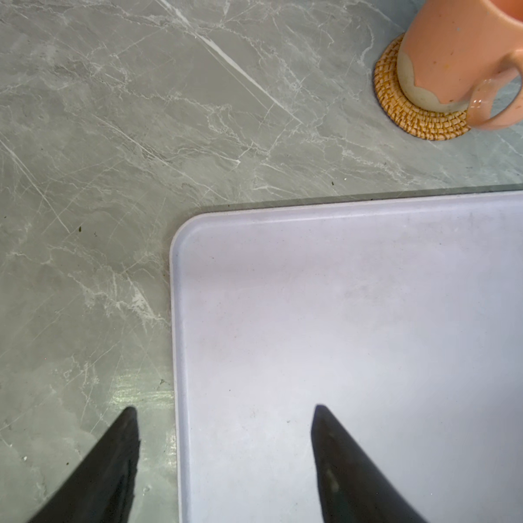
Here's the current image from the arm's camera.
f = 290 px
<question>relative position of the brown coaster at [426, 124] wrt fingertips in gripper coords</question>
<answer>0.183 m right, 0.069 m up and 0.229 m forward</answer>
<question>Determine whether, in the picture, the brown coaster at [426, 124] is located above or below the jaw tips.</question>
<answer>above</answer>
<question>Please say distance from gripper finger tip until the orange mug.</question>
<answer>roughly 0.268 m</answer>
